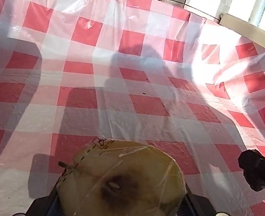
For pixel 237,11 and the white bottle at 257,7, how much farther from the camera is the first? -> ~0.115 meters
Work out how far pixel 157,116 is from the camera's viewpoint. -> ~0.300 meters
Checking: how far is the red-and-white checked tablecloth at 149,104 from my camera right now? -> ~0.323 meters
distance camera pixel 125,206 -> ~0.083 meters
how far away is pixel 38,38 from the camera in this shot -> ~0.364 meters
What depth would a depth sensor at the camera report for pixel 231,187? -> ~0.214 meters
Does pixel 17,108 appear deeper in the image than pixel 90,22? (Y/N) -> N
